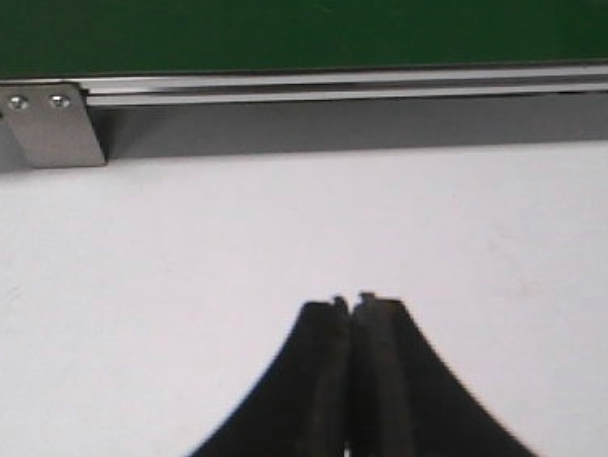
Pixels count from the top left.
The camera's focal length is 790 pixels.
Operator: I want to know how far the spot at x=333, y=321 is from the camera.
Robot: Somewhere near 4.6 inches.
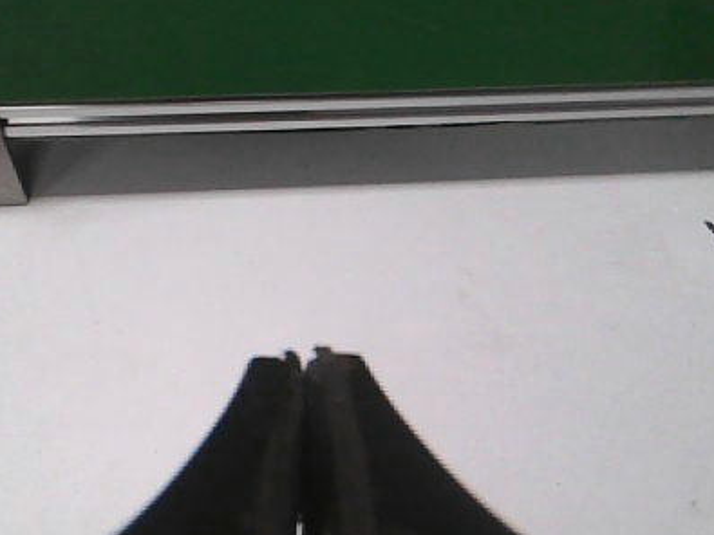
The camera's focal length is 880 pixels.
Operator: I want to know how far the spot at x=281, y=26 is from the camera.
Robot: Somewhere near 13.2 inches.
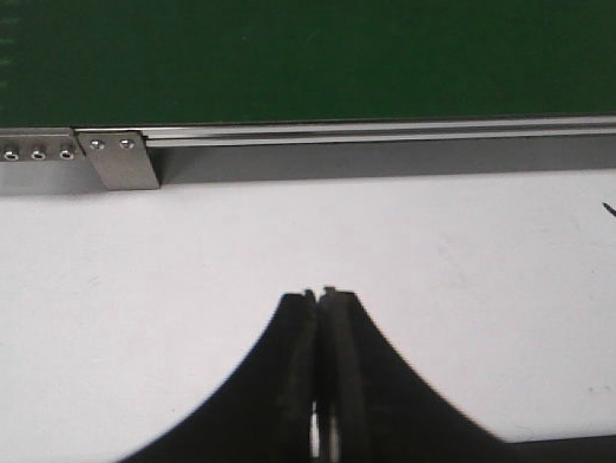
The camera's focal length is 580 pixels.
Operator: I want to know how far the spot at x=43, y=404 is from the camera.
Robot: Somewhere near 12.8 inches.
